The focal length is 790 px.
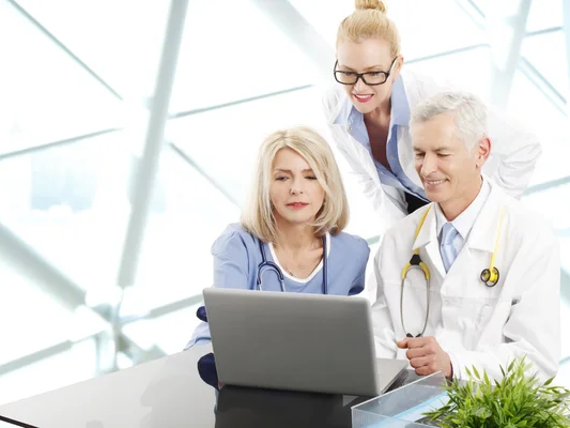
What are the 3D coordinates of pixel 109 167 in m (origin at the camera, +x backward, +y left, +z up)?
(-3.85, 0.85, 0.23)

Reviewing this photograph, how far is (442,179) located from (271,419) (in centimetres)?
107

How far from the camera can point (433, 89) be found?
107 inches

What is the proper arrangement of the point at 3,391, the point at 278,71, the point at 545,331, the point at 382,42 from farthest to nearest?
the point at 278,71, the point at 3,391, the point at 382,42, the point at 545,331

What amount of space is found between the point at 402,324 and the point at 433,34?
2772mm

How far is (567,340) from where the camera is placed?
4734 mm

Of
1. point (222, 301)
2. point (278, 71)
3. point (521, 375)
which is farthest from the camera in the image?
point (278, 71)

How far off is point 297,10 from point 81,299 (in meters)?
1.88

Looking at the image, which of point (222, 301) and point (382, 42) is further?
point (382, 42)

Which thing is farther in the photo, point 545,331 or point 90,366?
point 90,366

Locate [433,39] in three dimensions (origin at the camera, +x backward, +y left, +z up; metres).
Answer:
(-4.64, -0.88, 1.03)

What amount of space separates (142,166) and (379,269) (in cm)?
188

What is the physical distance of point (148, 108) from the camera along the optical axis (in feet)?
12.8

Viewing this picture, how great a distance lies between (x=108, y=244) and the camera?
12.8 feet

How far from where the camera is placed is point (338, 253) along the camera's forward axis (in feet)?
7.64

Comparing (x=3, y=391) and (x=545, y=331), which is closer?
(x=545, y=331)

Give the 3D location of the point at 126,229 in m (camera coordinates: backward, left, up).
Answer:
(-3.94, 0.79, -0.08)

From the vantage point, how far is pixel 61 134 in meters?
3.67

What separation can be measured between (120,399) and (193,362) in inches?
11.7

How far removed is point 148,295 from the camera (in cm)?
406

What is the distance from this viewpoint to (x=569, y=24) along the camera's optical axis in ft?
14.8

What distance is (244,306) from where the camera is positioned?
61.2 inches

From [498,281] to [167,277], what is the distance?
2.33 metres
